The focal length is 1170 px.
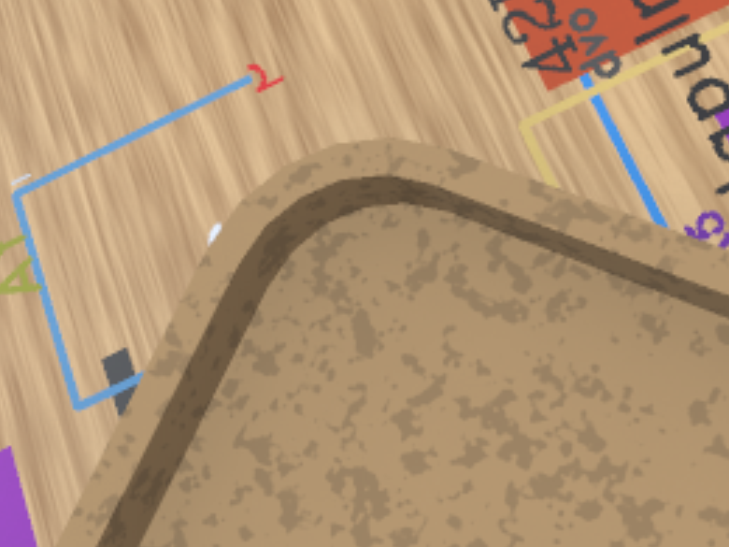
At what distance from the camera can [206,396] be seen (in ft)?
0.709

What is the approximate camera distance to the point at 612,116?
0.216 m

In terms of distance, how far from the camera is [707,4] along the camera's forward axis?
0.712ft

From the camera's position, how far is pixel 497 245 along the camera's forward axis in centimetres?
21.2

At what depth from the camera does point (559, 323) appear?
20.4cm

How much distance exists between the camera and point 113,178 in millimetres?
242

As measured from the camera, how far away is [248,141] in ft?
0.774
